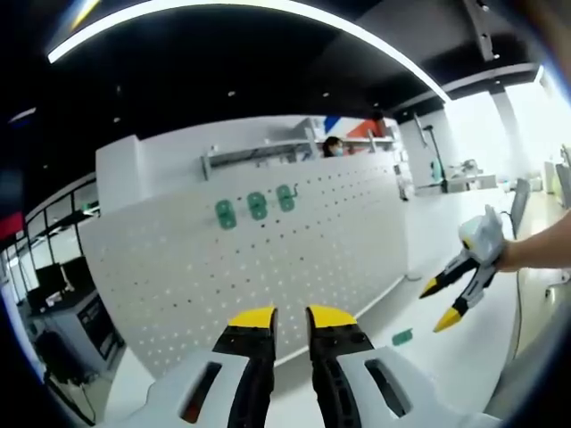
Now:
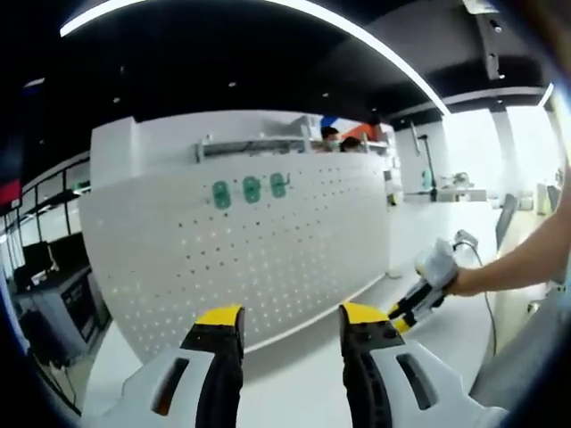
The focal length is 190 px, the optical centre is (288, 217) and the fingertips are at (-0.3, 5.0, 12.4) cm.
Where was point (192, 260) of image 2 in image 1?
[201, 284]
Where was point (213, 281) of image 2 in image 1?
[226, 303]
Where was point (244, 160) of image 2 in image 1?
[250, 170]
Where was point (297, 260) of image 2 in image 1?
[312, 274]
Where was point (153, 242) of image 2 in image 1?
[160, 268]
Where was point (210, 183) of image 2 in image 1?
[212, 203]
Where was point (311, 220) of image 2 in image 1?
[324, 231]
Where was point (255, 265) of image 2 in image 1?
[269, 283]
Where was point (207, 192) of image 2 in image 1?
[210, 213]
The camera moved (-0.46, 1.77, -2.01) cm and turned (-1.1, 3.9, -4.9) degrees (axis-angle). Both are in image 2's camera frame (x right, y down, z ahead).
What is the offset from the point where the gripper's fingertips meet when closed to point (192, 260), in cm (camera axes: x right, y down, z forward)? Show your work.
Match in image 1: (201, 284)
Lens distortion: too large to triangulate
Depth by eye ≈ 27.1 cm
Right of the camera ≈ -15.4 cm
Down from the camera ≈ 6.9 cm
Offset = (right, down, depth) − fingertips = (-15.4, 6.9, 27.1) − (-0.3, 5.0, 12.4) = (-15.1, 1.9, 14.7) cm
Between the fingers? no
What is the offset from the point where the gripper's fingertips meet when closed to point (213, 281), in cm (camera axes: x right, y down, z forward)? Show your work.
Match in image 1: (226, 303)
Lens distortion: too large to triangulate
Depth by eye ≈ 28.8 cm
Right of the camera ≈ -12.5 cm
Down from the camera ≈ 10.6 cm
Offset = (right, down, depth) − fingertips = (-12.5, 10.6, 28.8) − (-0.3, 5.0, 12.4) = (-12.2, 5.6, 16.4) cm
Between the fingers? no
